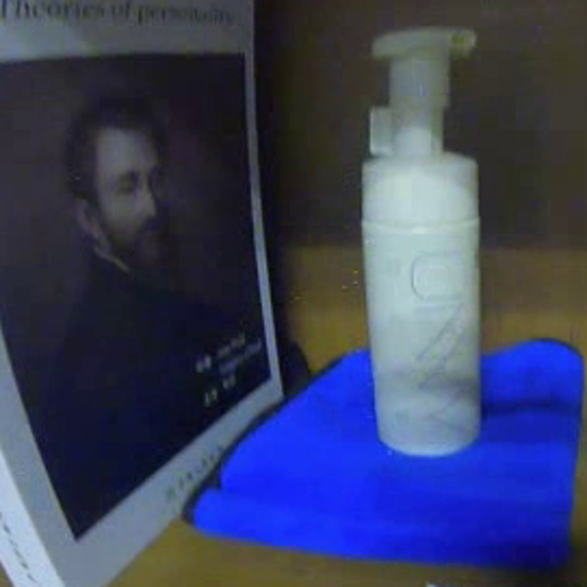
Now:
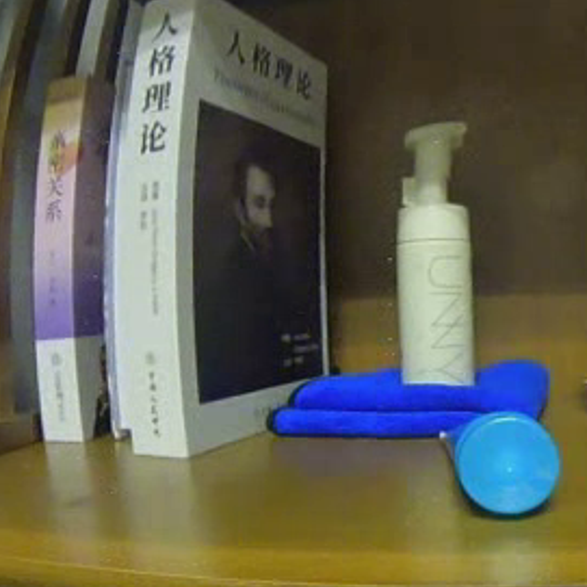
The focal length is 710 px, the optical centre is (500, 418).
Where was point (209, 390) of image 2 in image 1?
[84, 515]
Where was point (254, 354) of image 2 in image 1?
[152, 419]
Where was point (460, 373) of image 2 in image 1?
[459, 422]
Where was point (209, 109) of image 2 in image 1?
out of view
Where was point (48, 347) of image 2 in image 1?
out of view
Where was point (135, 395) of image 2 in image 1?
out of view
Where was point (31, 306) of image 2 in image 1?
out of view
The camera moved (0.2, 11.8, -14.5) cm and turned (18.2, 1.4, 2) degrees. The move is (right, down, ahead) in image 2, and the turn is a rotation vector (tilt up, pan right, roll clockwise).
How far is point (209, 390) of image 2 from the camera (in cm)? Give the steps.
Match in image 1: (84, 515)
Lens distortion: too large to triangulate
Depth by eye ≈ 32.1 cm
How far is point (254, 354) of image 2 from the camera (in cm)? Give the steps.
Match in image 1: (152, 419)
Lens distortion: too large to triangulate
Depth by eye ≈ 36.2 cm
